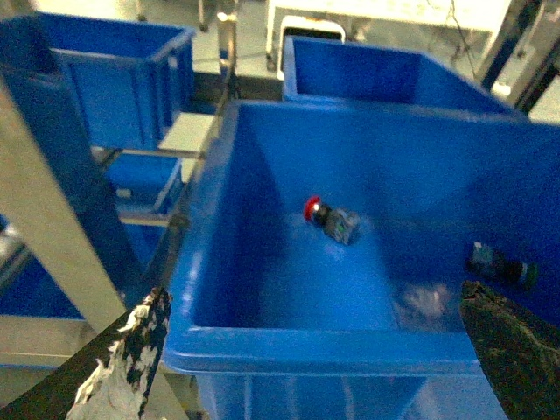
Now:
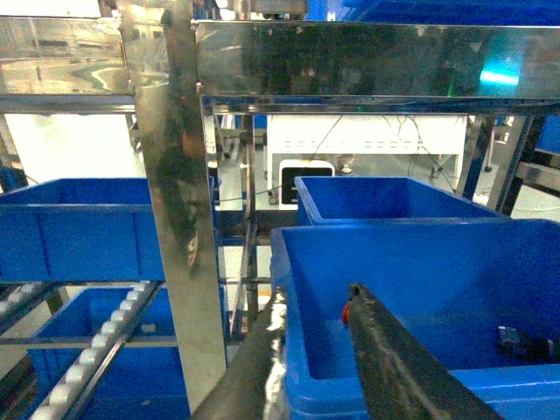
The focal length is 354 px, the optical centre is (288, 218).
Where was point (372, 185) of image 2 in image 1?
[377, 57]
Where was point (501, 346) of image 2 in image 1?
[470, 264]
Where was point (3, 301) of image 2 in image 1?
out of view
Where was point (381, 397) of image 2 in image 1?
on the gripper
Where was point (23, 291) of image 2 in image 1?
out of view
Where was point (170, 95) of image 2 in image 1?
out of view
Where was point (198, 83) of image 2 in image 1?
out of view
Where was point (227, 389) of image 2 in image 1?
on the gripper
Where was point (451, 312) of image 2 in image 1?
[428, 219]
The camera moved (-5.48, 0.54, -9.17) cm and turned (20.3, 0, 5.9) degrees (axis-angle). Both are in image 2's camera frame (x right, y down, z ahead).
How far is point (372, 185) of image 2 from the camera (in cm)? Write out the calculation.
In image 1: (377, 57)
Lens distortion: small
Without the rotation = (377, 57) rotated by (-20.3, 0, -5.9) degrees = (360, 185)
Shift in x = 360 - 372 = -12 px
Pixels from centre = 360 - 288 = 72 px
Depth = (focal length * move right - pixels from centre * move ahead) / shift = (354 * (-5.48) - 72 * (-9.17)) / (-12) = (-1939.92 - (-660.24)) / (-12) = -1279.68 / (-12) = 106.6 cm
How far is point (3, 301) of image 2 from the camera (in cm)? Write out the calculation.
In image 1: out of view, so can't triangulate
Depth ≈ 68.9 cm
